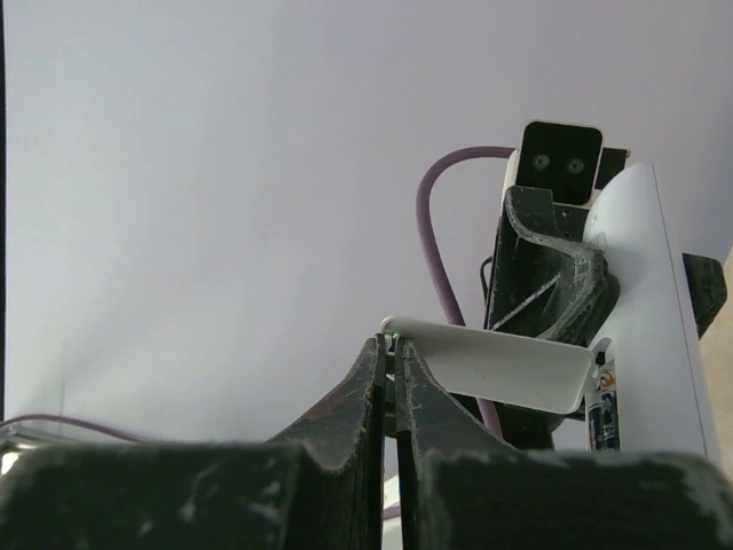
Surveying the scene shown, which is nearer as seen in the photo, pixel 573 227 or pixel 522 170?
pixel 573 227

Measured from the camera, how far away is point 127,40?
0.629 m

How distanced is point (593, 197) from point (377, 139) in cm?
39.5

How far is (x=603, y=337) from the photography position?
0.424 feet

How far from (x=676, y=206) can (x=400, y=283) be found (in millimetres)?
361

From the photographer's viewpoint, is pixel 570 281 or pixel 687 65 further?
pixel 687 65

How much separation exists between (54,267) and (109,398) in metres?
0.210

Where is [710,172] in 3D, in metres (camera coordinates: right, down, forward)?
(0.419, -0.125, 0.567)

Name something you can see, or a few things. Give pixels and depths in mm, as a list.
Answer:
- thin white plastic battery cover (495,366): 147 mm

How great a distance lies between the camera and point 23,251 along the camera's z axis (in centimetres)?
73.6

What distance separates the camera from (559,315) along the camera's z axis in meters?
0.152

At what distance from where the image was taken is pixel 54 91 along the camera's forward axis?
2.172ft

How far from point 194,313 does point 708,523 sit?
0.740 m

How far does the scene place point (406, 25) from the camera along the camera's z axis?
576mm

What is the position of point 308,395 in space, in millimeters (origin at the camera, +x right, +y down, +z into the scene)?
(-83, 176, 728)

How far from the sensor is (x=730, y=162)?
1.831 feet

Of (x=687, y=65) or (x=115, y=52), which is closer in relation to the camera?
(x=687, y=65)

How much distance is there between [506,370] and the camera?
14.7 centimetres
